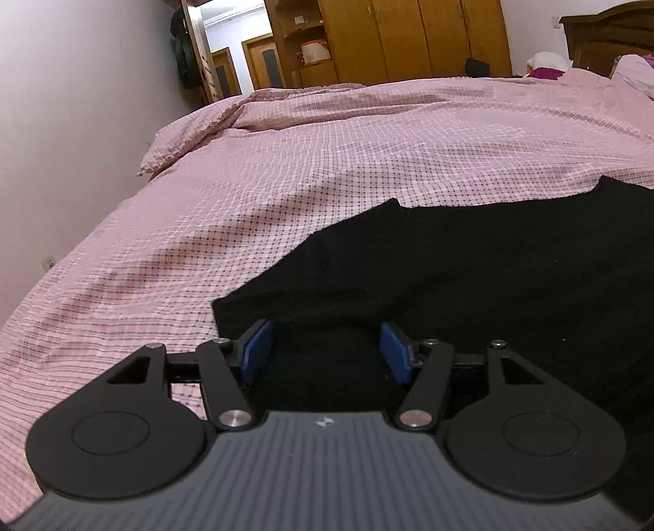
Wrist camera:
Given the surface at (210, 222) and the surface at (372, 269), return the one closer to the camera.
The surface at (372, 269) is nearer.

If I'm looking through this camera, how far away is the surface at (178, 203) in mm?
The surface at (178, 203) sits about 440 mm away.

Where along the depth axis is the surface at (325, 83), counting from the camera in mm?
Somewhere near 2470 mm.

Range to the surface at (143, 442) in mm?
The depth is 47 mm.

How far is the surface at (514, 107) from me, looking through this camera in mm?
It's about 577 mm away.

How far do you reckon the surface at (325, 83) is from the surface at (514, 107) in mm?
I'd say 2312 mm.

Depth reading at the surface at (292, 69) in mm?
I'd say 2606 mm.

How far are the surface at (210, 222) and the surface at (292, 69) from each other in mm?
2987 mm

